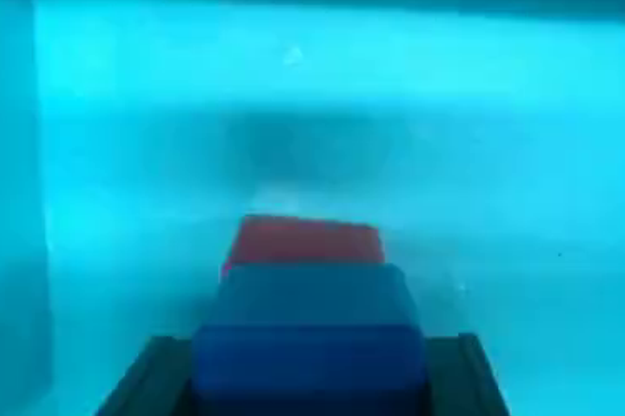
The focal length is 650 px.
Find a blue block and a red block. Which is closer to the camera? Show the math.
Blue block: at (305, 415), depth ≈ 12.4 cm
Red block: at (305, 242), depth ≈ 20.6 cm
Compare the depths: 12.4 < 20.6
Answer: blue block
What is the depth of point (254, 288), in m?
0.144
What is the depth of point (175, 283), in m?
0.237
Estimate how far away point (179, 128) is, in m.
0.225
